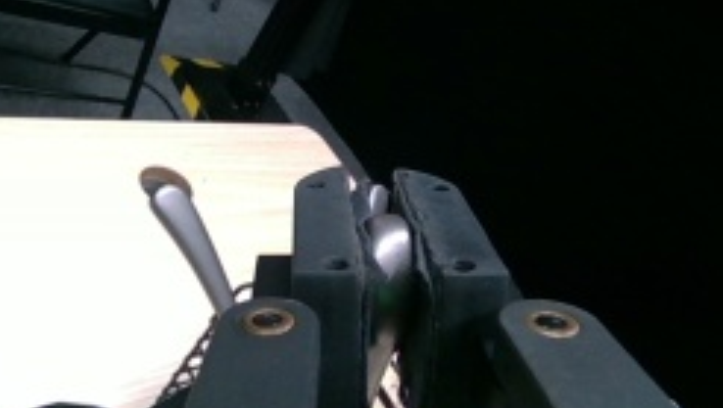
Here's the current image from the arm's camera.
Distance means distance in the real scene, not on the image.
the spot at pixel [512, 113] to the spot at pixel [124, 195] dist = 95.6 cm
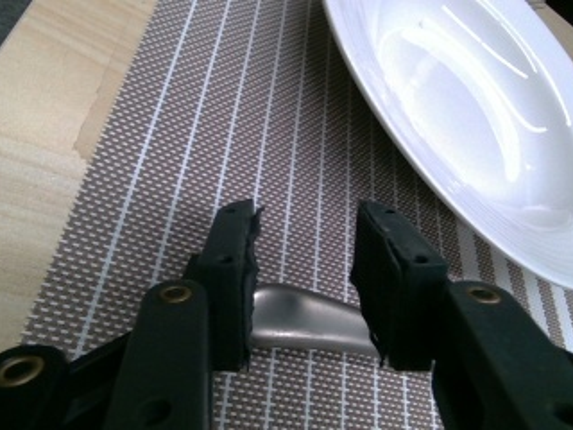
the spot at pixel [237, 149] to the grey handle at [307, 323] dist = 6.5 cm
